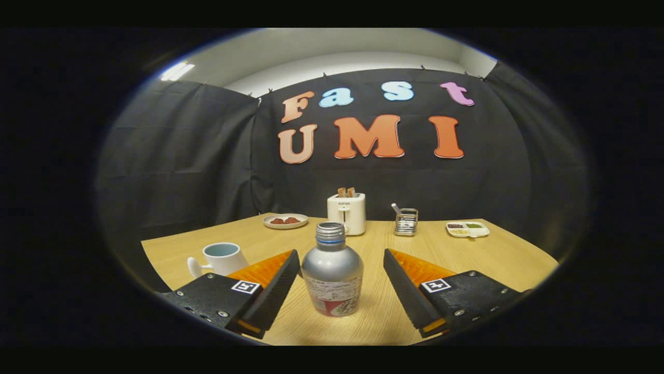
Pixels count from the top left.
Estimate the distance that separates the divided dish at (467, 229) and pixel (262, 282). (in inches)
~24.2in

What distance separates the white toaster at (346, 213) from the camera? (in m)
~0.545m

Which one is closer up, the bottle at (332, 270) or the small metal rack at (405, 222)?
the bottle

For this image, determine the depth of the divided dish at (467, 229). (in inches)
~17.5in

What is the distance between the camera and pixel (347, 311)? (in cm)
~17.0cm

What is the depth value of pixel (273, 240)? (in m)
~0.484m

